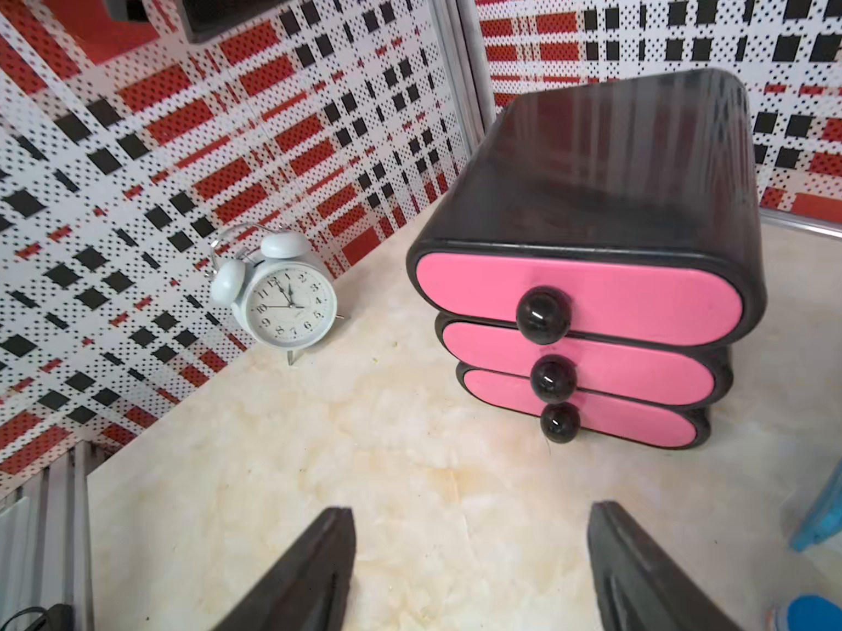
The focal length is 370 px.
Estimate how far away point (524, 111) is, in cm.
29.9
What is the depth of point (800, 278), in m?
0.352
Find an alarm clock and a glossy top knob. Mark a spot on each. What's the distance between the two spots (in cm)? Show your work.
Alarm clock: at (283, 302), depth ≈ 43.0 cm
Glossy top knob: at (542, 314), depth ≈ 19.6 cm
Difference in the image plane ≈ 25.5 cm
Depth difference = 43.0 - 19.6 = 23.4 cm
Straight-line distance = √(difference in the image plane² + depth difference²) = √(25.5² + 23.4²) = 34.6 cm
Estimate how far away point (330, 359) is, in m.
0.455
